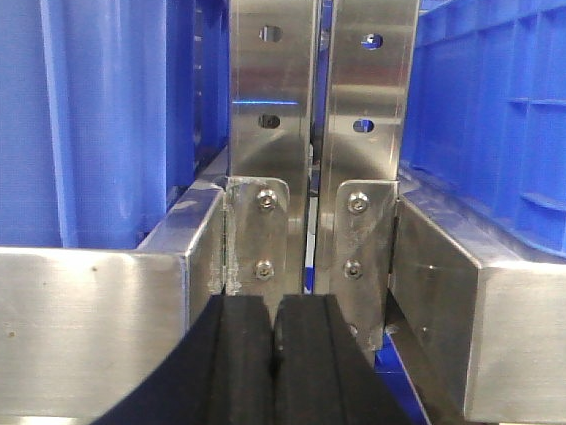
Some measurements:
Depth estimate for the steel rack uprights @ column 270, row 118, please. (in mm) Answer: Around 295 mm.
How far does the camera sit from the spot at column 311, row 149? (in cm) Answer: 30.9 cm or so.
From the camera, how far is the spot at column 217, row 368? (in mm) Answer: Around 84 mm.
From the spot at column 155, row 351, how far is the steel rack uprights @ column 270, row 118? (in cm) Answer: Just about 15.3 cm.
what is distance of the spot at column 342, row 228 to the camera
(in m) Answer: 0.325 m from the camera.
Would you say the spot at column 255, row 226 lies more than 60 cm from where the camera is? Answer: No
